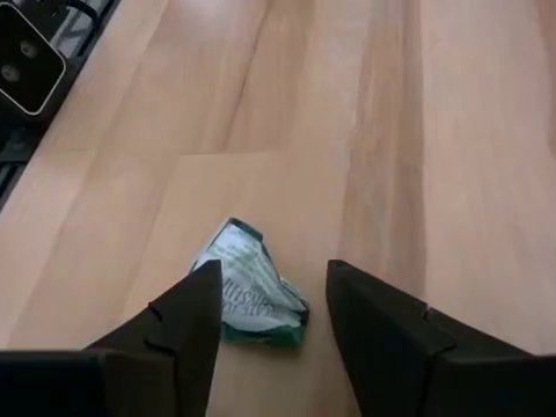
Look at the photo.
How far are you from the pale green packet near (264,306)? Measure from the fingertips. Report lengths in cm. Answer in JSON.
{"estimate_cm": 1.0}
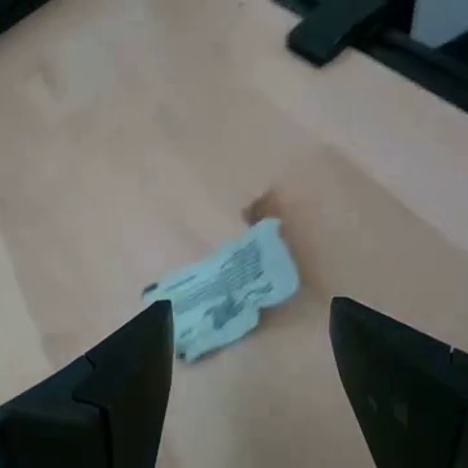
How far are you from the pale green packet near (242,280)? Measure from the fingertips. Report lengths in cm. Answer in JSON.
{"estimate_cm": 3.0}
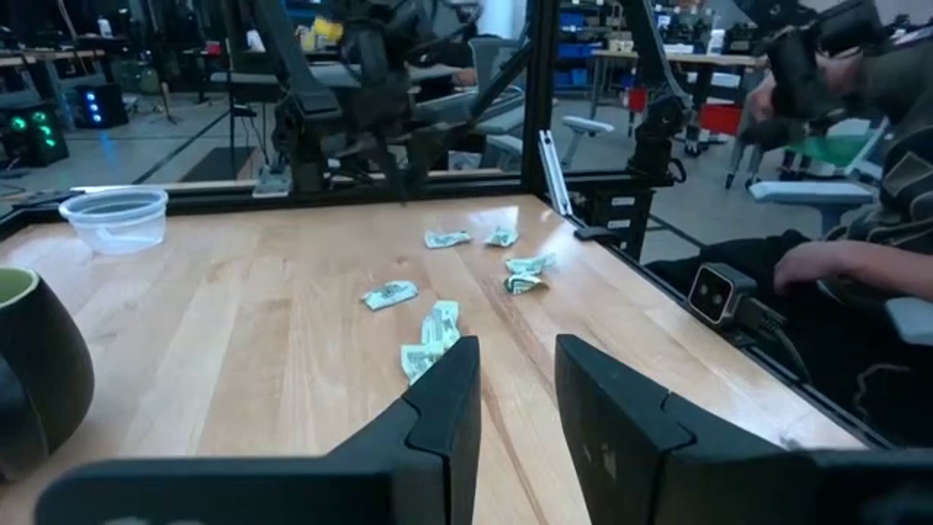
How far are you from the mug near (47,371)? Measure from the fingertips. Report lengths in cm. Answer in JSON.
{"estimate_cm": 28.7}
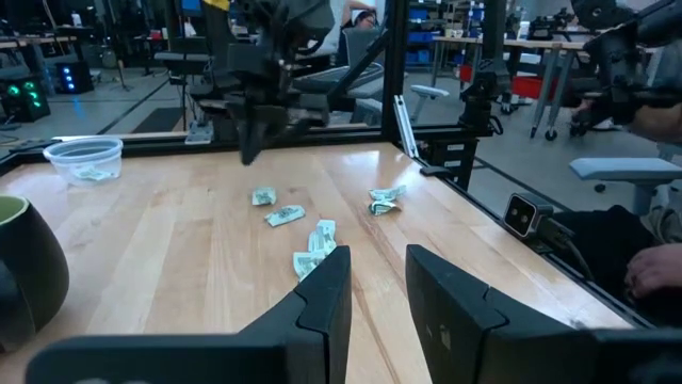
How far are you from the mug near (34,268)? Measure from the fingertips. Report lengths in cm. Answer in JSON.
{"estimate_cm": 28.6}
